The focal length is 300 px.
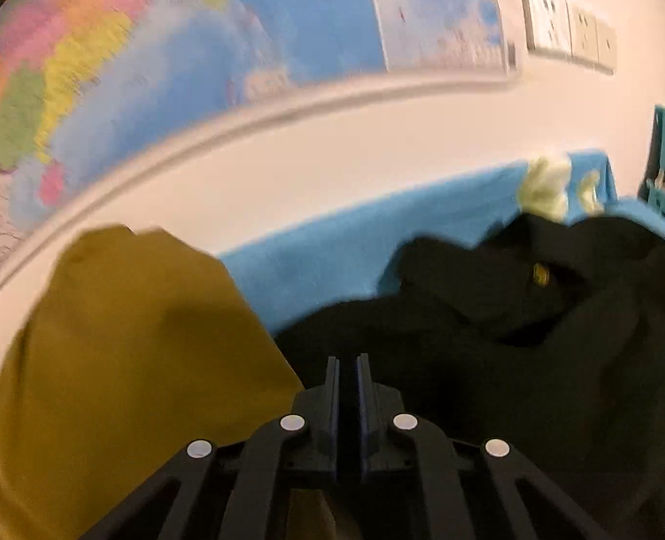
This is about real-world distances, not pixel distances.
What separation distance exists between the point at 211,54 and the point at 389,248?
226 mm

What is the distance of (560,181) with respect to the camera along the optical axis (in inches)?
11.71

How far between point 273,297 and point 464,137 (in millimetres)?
239

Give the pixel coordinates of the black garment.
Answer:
(514,335)

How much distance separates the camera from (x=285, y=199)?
0.244m

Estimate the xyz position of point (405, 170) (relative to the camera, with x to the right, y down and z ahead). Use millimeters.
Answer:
(66, -92, 259)

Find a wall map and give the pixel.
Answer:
[116, 68]

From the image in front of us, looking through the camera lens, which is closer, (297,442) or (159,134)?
(297,442)

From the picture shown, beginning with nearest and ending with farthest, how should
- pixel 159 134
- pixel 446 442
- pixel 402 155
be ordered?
pixel 446 442 → pixel 159 134 → pixel 402 155

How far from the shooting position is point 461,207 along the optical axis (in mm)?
280

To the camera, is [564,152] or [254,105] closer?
[254,105]

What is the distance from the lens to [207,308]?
0.146m

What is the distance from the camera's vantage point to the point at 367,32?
174 millimetres

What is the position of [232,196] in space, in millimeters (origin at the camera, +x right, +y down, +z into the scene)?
(-81, -60, 228)

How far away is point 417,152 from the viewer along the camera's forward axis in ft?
0.821

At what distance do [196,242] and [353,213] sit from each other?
13.9cm

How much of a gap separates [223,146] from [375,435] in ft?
0.697

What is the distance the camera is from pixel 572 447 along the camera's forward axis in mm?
97

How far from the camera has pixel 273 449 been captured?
0.064 meters

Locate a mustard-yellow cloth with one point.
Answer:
(130, 345)
